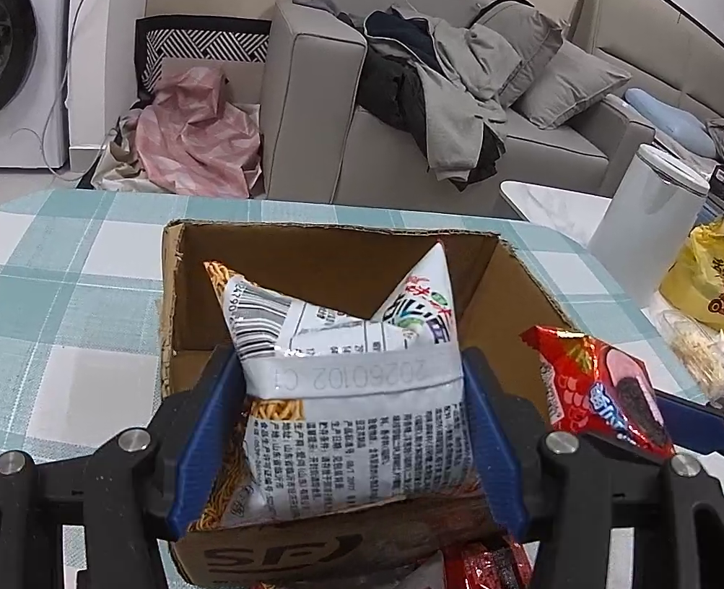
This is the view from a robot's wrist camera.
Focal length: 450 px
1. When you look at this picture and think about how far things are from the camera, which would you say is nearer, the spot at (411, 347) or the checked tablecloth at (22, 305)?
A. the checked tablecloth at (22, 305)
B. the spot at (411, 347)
B.
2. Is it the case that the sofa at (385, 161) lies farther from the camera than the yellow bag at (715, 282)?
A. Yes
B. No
A.
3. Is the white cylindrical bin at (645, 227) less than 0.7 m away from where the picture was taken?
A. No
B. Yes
B.
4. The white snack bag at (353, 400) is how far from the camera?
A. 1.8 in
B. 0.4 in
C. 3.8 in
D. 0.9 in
C.
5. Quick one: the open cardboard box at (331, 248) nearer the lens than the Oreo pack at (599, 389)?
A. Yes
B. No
B.
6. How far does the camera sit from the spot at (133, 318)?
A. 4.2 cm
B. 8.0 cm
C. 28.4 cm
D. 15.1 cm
C.
